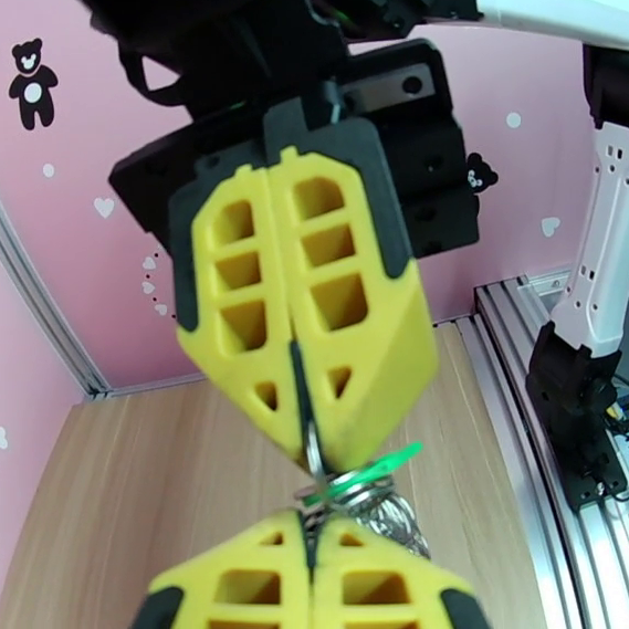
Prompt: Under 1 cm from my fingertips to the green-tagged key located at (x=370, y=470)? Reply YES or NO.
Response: NO

